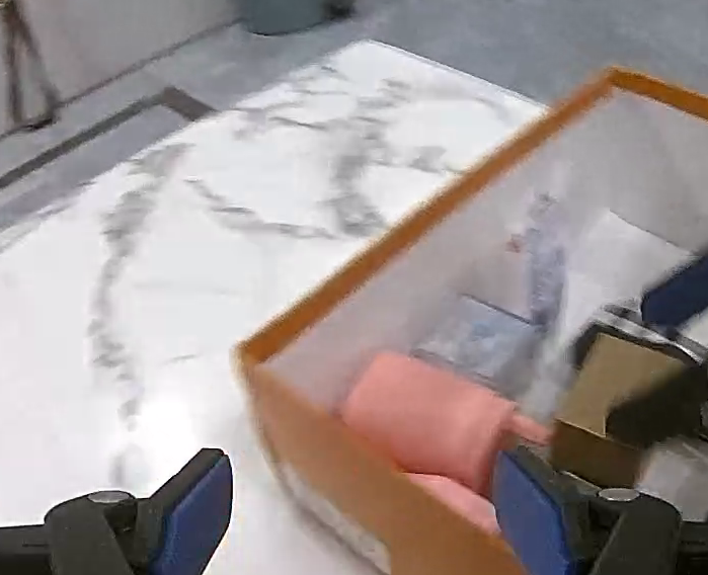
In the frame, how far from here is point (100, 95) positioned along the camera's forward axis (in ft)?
5.63

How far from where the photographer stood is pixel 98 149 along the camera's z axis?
1531mm

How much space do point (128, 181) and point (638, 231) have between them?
406 millimetres

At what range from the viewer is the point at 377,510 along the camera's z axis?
27.4 cm

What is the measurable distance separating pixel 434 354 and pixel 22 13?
5.108ft

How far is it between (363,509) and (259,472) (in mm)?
111

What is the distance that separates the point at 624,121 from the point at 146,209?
1.184ft

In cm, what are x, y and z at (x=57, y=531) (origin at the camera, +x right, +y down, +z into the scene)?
(-3.8, 3.2, 8.9)

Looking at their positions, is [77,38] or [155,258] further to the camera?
[77,38]

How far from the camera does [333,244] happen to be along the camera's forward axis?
0.51 meters

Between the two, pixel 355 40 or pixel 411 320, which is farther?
pixel 355 40

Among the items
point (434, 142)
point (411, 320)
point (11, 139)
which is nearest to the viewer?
point (411, 320)

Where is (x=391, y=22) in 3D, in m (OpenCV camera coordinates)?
(0.091, -0.650, 1.780)

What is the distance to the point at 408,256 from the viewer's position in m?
0.35

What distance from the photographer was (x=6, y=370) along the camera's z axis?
0.47 meters

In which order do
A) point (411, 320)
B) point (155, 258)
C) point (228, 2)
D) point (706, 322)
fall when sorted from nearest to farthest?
point (411, 320)
point (706, 322)
point (155, 258)
point (228, 2)

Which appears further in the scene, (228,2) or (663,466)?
(228,2)

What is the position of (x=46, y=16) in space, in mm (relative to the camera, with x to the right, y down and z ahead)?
(-714, -626, 1573)

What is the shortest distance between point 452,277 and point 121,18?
159.7 cm

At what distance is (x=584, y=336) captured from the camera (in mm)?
393

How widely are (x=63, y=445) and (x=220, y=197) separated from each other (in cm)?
23.8

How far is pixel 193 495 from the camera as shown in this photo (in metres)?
0.12

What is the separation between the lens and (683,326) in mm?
217
